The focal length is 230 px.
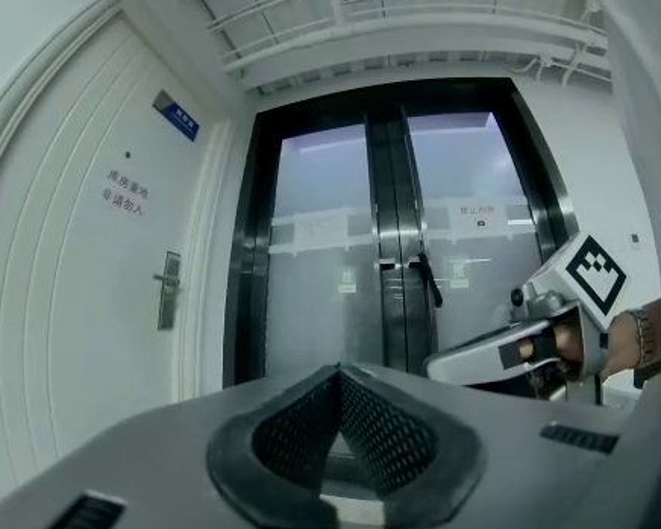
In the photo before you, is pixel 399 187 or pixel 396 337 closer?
pixel 396 337

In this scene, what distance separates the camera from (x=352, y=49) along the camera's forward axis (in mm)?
1096

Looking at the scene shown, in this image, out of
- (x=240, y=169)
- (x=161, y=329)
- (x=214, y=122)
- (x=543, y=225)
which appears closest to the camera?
(x=161, y=329)

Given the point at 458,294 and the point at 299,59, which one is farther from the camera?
the point at 299,59

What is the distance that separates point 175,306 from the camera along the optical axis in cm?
90.8

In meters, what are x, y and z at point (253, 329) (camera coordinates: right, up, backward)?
(-0.446, -0.383, -1.281)

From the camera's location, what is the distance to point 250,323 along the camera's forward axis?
1292 mm

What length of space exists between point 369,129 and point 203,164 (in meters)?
1.04

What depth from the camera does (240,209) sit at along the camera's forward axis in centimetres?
138.0

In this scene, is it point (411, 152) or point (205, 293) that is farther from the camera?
point (411, 152)

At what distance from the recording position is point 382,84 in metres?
1.32

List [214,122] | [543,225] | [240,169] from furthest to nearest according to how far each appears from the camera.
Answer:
[240,169]
[214,122]
[543,225]

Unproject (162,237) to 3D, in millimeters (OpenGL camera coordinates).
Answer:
(-734, 113, -871)

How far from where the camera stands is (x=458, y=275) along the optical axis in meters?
1.07

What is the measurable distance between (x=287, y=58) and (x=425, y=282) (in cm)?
163.8

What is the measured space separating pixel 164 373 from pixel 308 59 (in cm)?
193.5

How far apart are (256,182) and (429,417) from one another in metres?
1.64

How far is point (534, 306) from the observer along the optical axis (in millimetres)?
166

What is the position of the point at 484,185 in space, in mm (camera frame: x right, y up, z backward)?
(890, 449, -1128)

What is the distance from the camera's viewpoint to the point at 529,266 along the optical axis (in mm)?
979

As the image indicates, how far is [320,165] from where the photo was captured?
142.3 cm

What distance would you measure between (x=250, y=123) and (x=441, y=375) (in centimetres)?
188.0

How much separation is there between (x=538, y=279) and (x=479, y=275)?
3.379 ft
